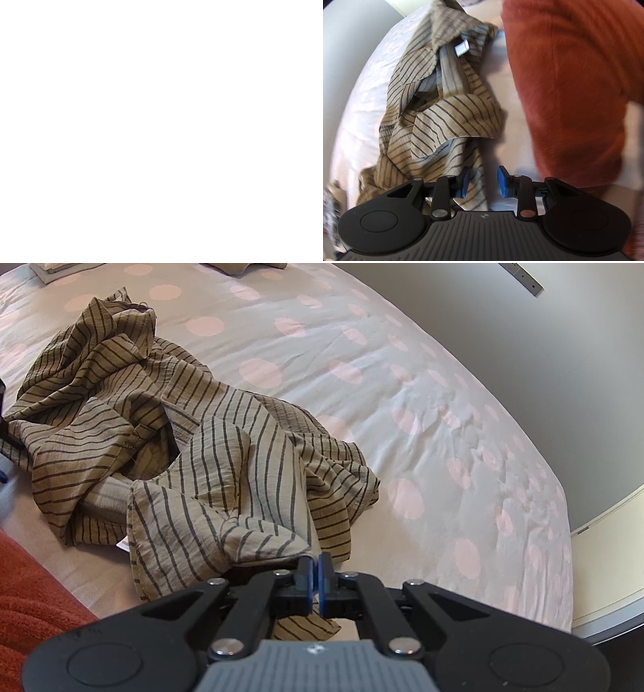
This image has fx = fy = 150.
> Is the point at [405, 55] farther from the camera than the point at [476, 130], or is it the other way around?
The point at [405, 55]
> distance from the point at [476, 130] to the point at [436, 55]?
147mm
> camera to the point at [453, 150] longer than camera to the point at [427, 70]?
No
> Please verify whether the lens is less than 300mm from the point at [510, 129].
Yes
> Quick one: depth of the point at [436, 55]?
213mm
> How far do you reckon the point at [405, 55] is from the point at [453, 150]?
217mm
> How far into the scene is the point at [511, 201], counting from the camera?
186mm
